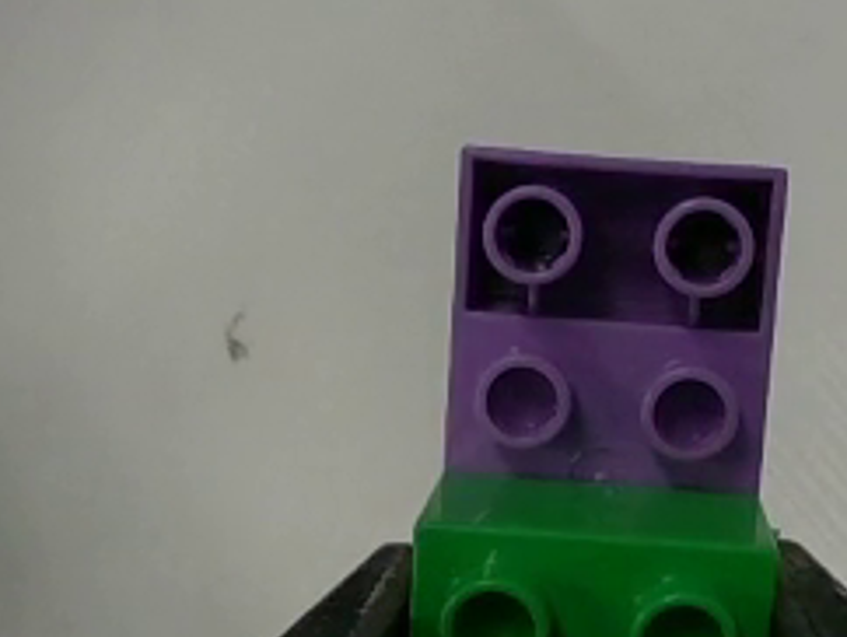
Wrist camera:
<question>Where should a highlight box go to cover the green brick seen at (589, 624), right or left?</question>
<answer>right</answer>
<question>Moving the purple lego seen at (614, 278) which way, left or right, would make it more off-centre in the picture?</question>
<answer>right</answer>
